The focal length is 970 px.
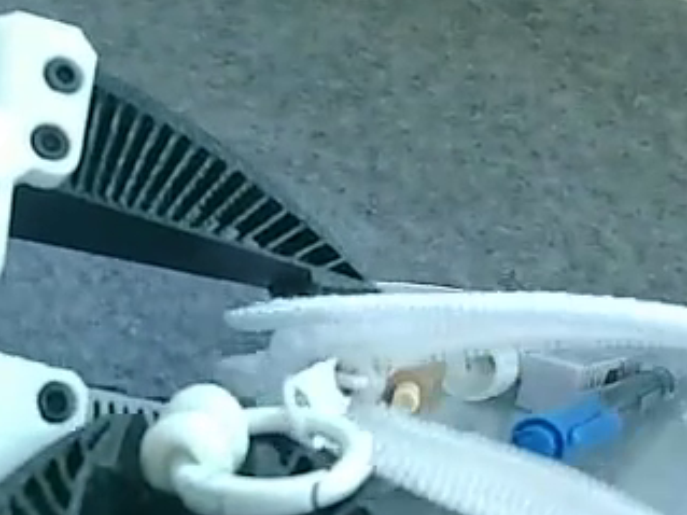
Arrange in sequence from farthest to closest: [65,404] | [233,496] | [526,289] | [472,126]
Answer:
[472,126] → [526,289] → [65,404] → [233,496]

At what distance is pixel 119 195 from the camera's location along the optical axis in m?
0.160

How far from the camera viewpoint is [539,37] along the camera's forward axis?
48.6cm

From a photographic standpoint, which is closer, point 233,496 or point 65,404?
point 233,496

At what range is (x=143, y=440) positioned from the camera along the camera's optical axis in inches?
4.66

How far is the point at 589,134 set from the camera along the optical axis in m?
0.438

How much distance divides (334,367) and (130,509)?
2.01 inches

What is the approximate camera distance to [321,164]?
0.405 metres

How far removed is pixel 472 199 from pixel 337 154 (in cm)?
5.9

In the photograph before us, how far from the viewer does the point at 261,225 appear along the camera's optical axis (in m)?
0.174

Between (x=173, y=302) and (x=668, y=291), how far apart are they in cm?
18.4

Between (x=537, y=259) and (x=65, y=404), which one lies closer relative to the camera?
(x=65, y=404)

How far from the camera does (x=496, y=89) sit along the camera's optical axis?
45.4 cm

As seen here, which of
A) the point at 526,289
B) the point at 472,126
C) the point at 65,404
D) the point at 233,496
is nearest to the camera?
the point at 233,496

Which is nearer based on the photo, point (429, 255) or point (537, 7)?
point (429, 255)

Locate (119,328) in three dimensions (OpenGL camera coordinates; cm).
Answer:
(-7.8, -2.5, -33.3)

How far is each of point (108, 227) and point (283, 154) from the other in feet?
0.817

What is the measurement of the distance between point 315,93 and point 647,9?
189mm

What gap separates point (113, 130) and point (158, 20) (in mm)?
326

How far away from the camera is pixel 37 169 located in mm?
143

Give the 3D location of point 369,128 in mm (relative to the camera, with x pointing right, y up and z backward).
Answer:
(11, 56, -425)

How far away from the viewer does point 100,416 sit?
0.133 m

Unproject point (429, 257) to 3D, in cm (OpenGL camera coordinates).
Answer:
(3.3, 0.0, -37.4)
